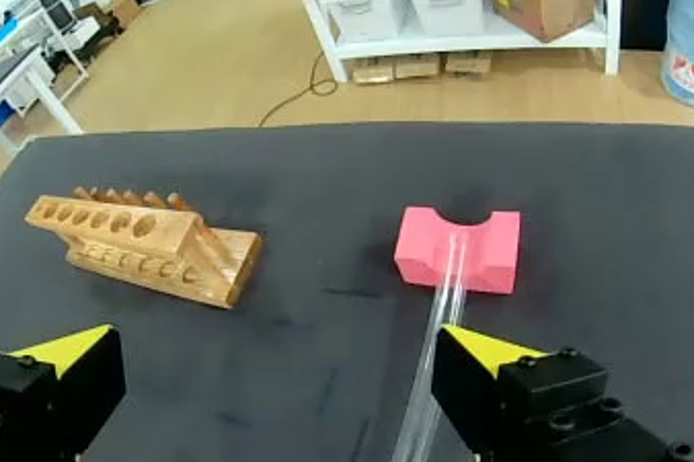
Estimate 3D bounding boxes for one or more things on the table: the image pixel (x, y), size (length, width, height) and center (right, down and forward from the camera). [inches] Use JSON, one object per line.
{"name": "pink foam block", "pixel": [421, 247], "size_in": [3.1, 1.7, 1.6], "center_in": [3.1, 0.6, 11.5]}

